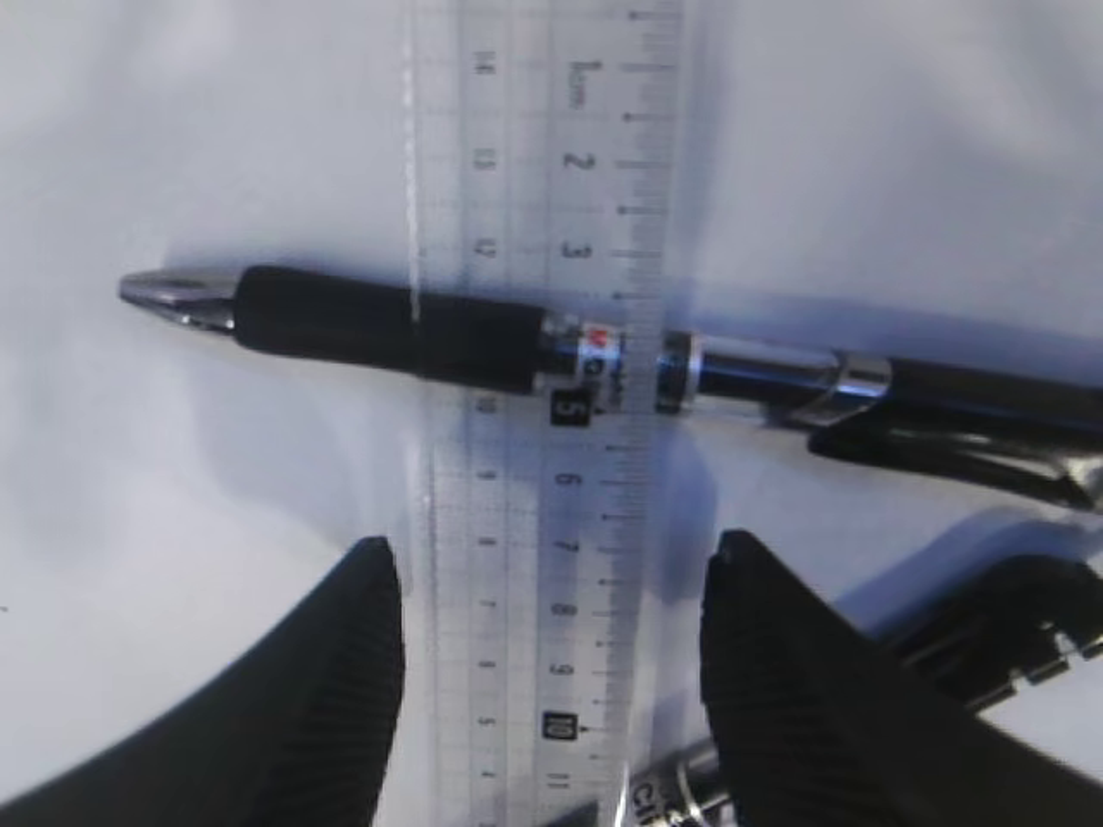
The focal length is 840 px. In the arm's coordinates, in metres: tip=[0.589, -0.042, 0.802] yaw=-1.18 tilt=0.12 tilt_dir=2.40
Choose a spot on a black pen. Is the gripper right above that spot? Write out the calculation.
Black pen: at (519, 338)
Where the gripper would land: (546, 555)
Offset right in the picture ≈ -0.004 m
Offset up in the picture ≈ 0.034 m
Picture right, in the arm's axes = (cos(yaw), sin(yaw)) = (cos(-1.18), sin(-1.18)) = (0.381, -0.925)
Picture up, in the arm's axes = (-sin(yaw), cos(yaw)) = (0.925, 0.381)
Move = offset right × picture right + offset up × picture up = -0.004 × (0.381, -0.925) + 0.034 × (0.925, 0.381) = (0.030, 0.017) m
New position = tip + move = (0.589, -0.042) + (0.030, 0.017) = (0.619, -0.025) m
Distance to move = √(0.030² + 0.017²) = 0.034 m
Lined up (within 0.02 m)? 0.034 ≥ 0.02, so no
